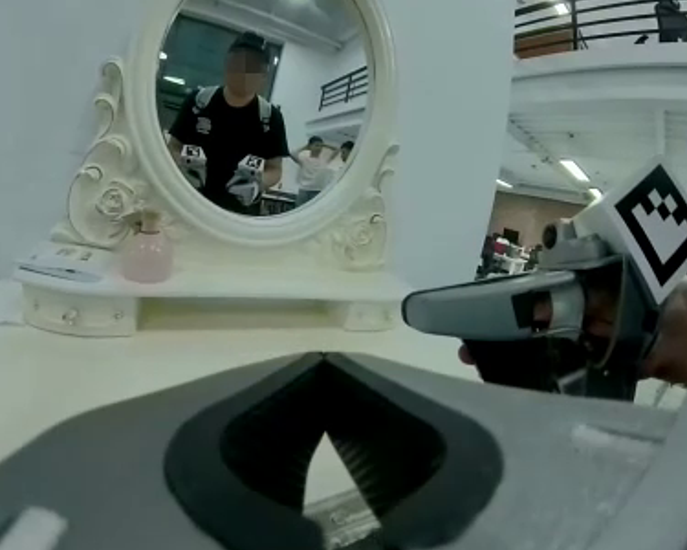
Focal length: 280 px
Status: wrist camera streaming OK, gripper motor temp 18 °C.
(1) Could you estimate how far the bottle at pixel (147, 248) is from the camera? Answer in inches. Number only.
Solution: 13.4
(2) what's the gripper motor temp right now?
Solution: The gripper motor is at 18 °C.
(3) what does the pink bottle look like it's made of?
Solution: Tinted glass
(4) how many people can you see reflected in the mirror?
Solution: Three people are visible in the mirror.
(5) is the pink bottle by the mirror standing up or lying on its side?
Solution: It's standing upright.
